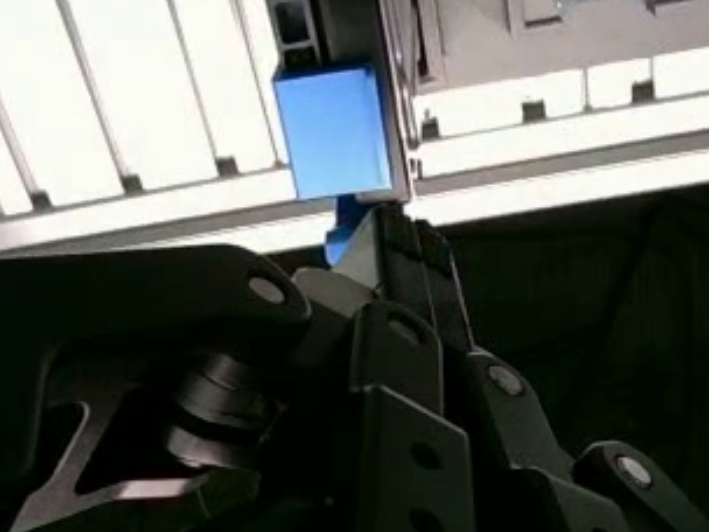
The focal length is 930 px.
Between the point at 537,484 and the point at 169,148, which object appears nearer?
the point at 537,484

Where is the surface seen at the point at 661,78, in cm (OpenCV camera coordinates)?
(11.1, -6.7, 34.2)

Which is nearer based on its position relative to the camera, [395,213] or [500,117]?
[395,213]

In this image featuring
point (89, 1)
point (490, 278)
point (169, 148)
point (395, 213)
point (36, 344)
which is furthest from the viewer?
point (490, 278)

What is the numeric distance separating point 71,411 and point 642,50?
0.927 feet

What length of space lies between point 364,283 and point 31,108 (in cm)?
25.1

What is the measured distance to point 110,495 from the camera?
0.102 m

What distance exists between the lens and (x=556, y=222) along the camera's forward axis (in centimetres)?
128.0

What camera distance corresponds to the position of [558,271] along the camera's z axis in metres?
1.317

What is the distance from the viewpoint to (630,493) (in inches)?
4.48

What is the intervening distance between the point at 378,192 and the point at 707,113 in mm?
201

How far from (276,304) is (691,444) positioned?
4.840 feet

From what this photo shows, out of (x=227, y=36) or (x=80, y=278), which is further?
(x=227, y=36)

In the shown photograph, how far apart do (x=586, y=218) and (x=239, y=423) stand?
47.87 inches

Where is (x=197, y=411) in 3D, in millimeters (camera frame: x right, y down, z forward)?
(-19, 18, 109)

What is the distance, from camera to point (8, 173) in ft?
1.210

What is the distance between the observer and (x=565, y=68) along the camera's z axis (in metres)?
0.335

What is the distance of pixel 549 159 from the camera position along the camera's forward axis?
1.187 feet

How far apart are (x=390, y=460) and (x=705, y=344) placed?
138.6 centimetres

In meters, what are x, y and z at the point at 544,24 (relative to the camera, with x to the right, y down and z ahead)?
(0.063, -0.080, 0.316)

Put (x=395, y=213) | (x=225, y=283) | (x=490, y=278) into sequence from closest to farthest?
(x=225, y=283), (x=395, y=213), (x=490, y=278)

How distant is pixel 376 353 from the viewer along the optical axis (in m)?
0.113

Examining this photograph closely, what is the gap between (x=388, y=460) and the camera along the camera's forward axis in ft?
0.293
